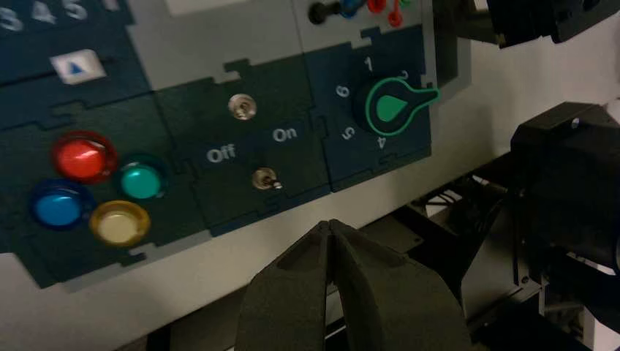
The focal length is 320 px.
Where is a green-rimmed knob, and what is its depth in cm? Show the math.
Position in the image: (390, 102)
Endpoints: (386, 136), (402, 80)
Apparent span = √((402 - 386)² + (136 - 80)²) = 58 px
Physical span ≈ 4.1 cm
Distance from the camera = focal length × physical span / apparent span = 320 × 4.1 / 58 = 22.6 cm
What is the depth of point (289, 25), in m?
0.207
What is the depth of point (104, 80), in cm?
18.1
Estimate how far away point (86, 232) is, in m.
0.202
